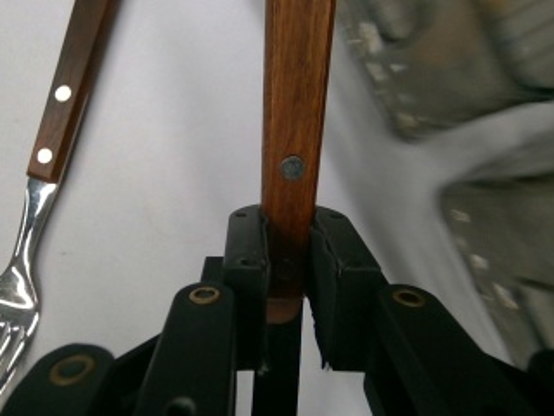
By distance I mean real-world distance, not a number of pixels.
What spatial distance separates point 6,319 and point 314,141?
0.519 ft

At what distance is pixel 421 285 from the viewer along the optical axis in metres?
0.170

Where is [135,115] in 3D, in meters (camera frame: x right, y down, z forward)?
(-0.061, -0.040, 0.159)

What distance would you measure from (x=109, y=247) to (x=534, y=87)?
0.156 metres

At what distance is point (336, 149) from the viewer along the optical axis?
16.6 cm

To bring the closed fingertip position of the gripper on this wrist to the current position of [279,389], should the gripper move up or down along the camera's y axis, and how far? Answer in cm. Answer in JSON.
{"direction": "down", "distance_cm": 3.8}

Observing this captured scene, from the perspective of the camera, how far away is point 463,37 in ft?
0.324

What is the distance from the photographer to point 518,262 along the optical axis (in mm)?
130

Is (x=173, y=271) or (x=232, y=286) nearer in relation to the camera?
(x=232, y=286)

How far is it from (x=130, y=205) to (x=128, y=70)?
59 mm

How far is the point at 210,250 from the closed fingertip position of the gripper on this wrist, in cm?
5.9

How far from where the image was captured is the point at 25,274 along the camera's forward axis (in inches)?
6.10

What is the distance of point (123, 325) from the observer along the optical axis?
16.0 centimetres

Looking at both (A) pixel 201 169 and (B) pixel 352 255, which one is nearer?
(B) pixel 352 255

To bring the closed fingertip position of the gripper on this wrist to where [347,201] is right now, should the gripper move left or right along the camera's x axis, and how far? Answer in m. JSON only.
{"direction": "right", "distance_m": 0.030}

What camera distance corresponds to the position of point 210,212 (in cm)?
16.2

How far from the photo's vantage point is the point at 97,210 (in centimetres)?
15.8

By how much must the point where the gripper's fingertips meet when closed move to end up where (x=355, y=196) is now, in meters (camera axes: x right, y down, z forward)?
(0.034, -0.011, 0.054)

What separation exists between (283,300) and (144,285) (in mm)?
90

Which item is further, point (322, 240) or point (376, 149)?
point (376, 149)

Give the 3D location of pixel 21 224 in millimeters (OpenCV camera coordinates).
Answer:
(-111, 7, 155)

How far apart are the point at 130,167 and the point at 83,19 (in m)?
0.062

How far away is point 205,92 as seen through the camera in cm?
16.1

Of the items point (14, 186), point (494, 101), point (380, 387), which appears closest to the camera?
point (380, 387)

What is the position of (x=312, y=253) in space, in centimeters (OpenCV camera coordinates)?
(0.8, 1.1, 9.1)

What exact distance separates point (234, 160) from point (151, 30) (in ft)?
0.219

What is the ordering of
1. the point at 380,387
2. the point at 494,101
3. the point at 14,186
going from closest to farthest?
1. the point at 380,387
2. the point at 494,101
3. the point at 14,186
